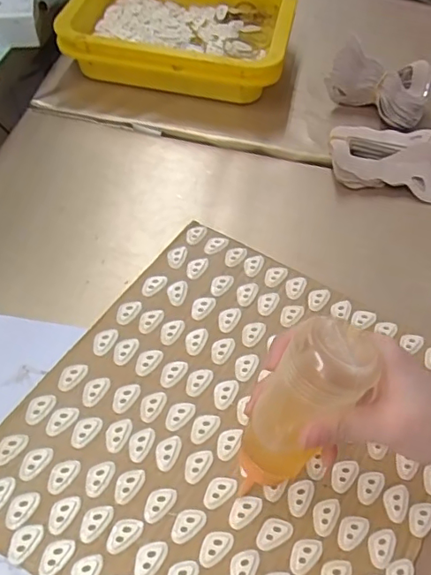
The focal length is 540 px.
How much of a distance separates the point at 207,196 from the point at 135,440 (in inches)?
10.26

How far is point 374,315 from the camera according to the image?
1.487 feet

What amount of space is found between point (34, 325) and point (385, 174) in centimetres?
36.8

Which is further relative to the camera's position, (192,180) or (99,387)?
(192,180)

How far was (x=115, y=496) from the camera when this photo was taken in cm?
36.0

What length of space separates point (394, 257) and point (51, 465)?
34.7 cm

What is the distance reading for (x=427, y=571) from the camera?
0.34 meters

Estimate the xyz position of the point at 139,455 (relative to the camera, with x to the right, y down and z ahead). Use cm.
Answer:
(-5.4, 11.9, 37.8)

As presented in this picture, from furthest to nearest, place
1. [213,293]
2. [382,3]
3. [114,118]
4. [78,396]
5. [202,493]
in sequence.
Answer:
[382,3]
[114,118]
[213,293]
[78,396]
[202,493]

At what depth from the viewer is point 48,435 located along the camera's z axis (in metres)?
0.38

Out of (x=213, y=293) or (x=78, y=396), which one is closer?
(x=78, y=396)

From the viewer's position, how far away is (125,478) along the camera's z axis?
1.205ft

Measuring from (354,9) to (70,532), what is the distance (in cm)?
80.7

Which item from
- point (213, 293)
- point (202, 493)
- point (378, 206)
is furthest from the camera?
point (378, 206)

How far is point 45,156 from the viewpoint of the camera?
56.4cm

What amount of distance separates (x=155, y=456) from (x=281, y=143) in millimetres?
370

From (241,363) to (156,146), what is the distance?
27.9cm

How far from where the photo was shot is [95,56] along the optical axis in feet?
1.98

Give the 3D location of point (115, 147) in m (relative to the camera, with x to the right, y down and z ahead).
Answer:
(-0.107, -0.149, 0.581)

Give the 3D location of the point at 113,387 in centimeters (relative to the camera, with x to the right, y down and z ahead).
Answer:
(-7.7, 7.6, 40.8)

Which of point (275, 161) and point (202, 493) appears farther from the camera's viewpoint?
point (275, 161)

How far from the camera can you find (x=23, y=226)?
0.51 meters

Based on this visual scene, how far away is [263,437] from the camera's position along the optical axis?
30.4cm
